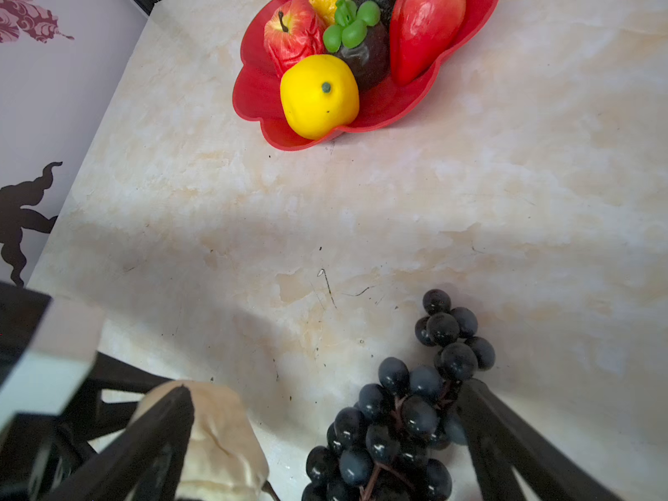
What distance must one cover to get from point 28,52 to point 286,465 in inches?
30.05

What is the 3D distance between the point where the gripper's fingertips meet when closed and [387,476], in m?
0.096

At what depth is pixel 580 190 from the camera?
0.189 metres

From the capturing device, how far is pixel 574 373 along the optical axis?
16.9cm

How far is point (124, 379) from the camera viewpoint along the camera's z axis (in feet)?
0.582

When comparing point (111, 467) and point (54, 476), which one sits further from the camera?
point (54, 476)

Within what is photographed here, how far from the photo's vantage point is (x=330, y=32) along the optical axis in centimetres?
24.0

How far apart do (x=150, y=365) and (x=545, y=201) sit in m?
0.396

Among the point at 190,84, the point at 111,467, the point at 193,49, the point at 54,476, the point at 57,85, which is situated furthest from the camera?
the point at 57,85

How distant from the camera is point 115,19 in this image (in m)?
0.578

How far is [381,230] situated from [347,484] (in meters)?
0.163

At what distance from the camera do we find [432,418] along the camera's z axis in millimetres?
145

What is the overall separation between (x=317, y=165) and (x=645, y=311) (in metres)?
0.253

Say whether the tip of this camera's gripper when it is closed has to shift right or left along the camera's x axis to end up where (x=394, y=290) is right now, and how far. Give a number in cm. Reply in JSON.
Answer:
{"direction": "right", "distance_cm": 4.9}

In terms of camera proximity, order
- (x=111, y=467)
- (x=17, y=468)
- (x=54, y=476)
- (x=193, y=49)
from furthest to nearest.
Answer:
(x=193, y=49) > (x=54, y=476) > (x=17, y=468) > (x=111, y=467)

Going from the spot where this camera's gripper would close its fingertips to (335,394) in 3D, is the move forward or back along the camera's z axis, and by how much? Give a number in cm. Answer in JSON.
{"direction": "forward", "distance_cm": 12.4}

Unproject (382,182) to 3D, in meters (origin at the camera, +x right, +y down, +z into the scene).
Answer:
(0.042, -0.057, 0.250)

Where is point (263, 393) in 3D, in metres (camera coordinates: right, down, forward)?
(-0.062, 0.115, 0.245)

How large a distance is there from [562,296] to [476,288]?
0.047 meters

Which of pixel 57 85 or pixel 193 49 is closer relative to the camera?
pixel 193 49

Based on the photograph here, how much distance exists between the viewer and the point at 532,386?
0.573ft

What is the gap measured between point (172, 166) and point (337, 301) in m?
0.320

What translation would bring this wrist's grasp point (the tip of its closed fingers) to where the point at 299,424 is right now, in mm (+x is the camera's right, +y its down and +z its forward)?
(-25, 80, 129)

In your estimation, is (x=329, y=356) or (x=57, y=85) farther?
(x=57, y=85)

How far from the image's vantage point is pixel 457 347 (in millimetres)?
162

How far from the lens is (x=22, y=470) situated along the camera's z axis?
0.404 ft

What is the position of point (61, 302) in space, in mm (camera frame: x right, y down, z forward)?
(-109, 19, 109)
